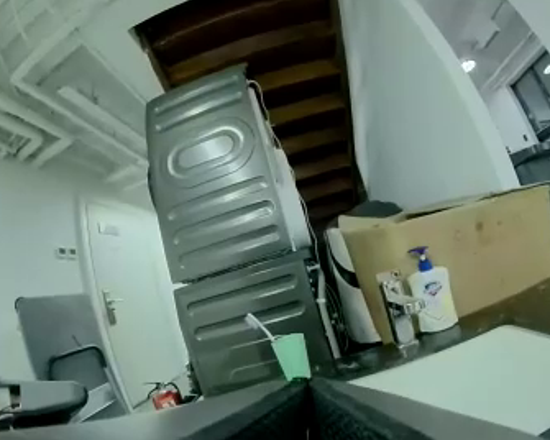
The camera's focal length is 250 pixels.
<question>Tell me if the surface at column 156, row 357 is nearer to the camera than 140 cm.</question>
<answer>no</answer>
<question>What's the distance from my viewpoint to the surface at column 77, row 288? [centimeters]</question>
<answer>about 186.0 cm</answer>
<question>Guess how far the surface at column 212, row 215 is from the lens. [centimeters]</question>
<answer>about 90.0 cm</answer>
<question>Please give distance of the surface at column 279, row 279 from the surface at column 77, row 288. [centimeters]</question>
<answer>about 207.0 cm</answer>
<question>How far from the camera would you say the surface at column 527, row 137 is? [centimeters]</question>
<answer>about 404.6 cm</answer>
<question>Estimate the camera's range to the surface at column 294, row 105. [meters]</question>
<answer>about 1.924 m</answer>
